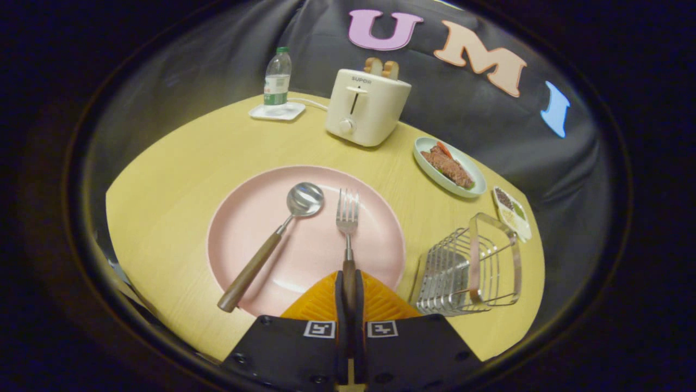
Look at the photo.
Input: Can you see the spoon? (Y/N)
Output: Y
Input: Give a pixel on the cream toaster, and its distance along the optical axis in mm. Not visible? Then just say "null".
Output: (365,106), 269mm
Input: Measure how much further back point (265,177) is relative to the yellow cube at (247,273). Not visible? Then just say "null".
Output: null
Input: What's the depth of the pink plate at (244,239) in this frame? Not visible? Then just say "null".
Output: 168mm
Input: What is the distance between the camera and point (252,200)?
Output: 195mm
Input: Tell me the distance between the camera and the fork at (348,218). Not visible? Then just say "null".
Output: 215mm
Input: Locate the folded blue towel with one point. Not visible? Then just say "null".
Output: null
